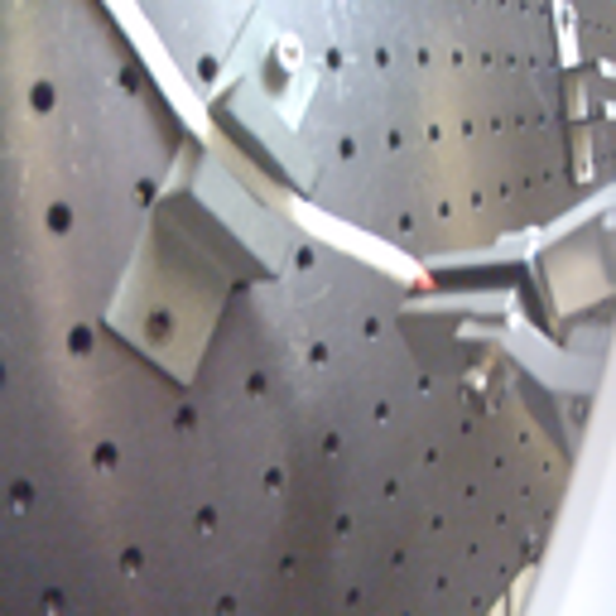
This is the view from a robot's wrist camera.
Question: Find the depth of the clip located at (218, 218).
Answer: 11.4 cm

Question: What's the depth to point (252, 161)?
Answer: 12.8 cm

Question: point (517, 132) vs point (372, 223), which is further away
Answer: Point (517, 132)

